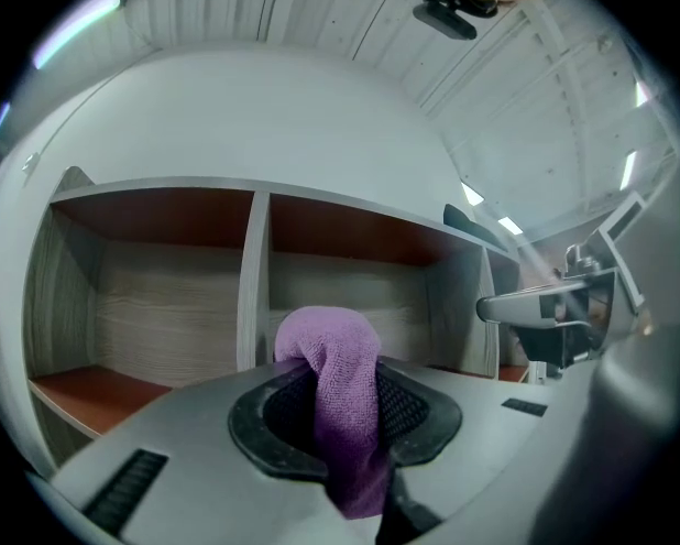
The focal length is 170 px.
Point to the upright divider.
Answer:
[252,279]

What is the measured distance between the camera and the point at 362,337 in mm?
99

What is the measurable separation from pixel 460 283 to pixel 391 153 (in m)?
0.40

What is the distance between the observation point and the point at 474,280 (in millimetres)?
225

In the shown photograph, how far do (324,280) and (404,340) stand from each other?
18.2cm

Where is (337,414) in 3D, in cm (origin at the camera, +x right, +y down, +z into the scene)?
(-0.2, 8.4, 8.0)

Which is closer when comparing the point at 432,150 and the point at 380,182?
the point at 380,182

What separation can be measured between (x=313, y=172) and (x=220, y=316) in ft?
0.97

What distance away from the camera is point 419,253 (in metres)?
0.26

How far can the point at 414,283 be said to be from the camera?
12.47 inches

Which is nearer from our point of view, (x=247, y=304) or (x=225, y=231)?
(x=247, y=304)

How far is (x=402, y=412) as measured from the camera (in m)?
0.07

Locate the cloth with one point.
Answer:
(340, 398)

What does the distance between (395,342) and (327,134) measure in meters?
0.48

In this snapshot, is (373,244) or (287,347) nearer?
(287,347)

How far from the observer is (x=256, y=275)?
9.8 cm

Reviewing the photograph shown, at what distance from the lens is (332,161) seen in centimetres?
31.9

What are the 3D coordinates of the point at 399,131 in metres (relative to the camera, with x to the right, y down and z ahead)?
(0.214, -0.509, 0.471)

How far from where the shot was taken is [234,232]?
169mm
